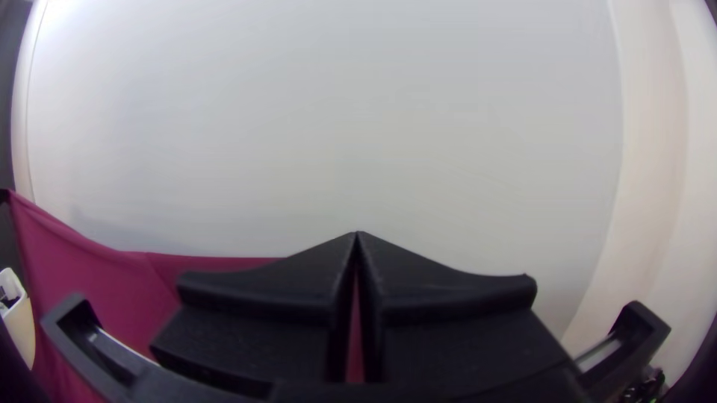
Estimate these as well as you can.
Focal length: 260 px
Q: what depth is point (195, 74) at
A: 29.4 cm
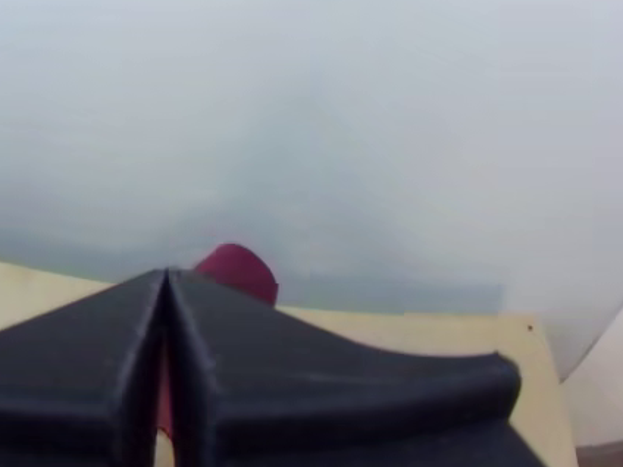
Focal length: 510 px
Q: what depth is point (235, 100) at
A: 51.9 cm
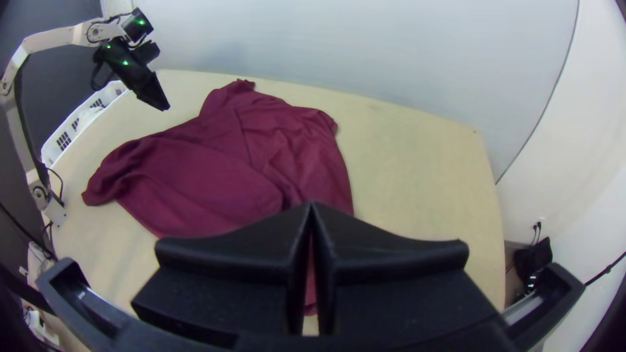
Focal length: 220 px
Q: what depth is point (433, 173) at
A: 39.5 cm
